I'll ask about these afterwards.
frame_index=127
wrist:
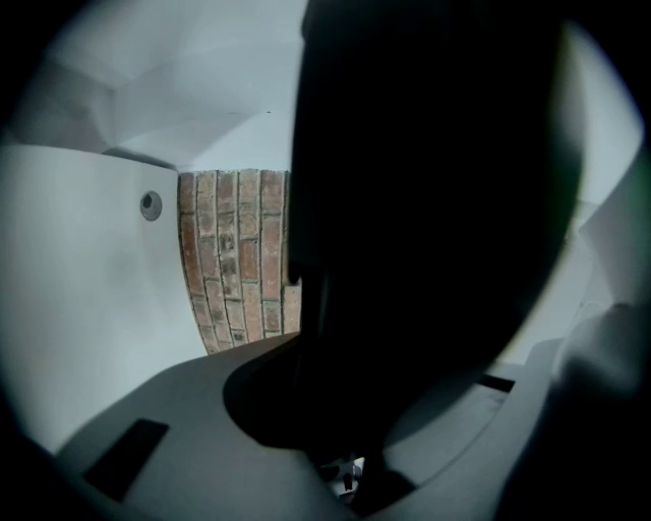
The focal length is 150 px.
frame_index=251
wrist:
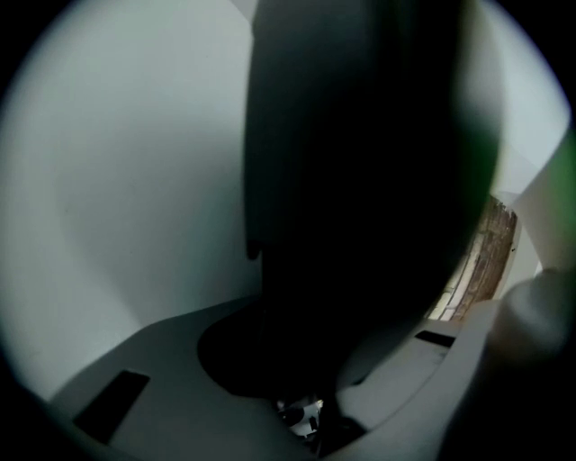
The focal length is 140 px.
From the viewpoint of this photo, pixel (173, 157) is 5.1 centimetres away.
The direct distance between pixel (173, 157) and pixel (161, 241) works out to 4.3 centimetres.
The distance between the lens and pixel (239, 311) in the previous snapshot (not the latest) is 48.3 centimetres.
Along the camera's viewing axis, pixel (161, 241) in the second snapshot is 5.4 centimetres out.
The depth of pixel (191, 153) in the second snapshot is 5.7 centimetres.
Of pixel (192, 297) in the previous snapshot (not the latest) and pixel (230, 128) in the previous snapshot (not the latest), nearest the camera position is pixel (230, 128) in the previous snapshot (not the latest).
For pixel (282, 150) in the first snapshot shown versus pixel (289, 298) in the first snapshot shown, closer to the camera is pixel (282, 150) in the first snapshot shown.
